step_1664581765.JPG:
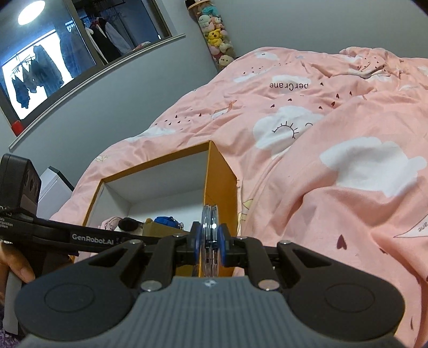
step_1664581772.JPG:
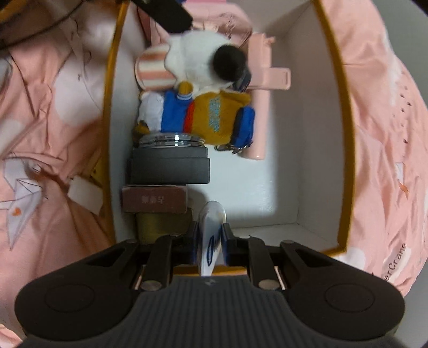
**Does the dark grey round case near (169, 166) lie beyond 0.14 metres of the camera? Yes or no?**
yes

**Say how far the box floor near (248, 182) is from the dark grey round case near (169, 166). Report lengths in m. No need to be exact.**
0.12

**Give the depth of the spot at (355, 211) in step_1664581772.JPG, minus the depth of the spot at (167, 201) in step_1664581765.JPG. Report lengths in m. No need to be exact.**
-0.19

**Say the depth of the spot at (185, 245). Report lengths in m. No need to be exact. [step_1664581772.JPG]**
0.09

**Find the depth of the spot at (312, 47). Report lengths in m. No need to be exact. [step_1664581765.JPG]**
1.43

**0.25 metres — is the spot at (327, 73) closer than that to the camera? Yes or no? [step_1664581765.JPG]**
no

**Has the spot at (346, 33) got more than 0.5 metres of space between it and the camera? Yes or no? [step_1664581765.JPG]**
yes

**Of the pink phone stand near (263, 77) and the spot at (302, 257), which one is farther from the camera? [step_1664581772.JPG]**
pink phone stand near (263, 77)

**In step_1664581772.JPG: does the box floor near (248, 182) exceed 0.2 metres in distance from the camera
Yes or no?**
yes

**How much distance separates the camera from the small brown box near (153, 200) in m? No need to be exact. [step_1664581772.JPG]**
0.17

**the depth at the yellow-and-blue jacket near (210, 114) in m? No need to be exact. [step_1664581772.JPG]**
0.20

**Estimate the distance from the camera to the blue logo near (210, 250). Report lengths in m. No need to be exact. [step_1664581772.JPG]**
0.12

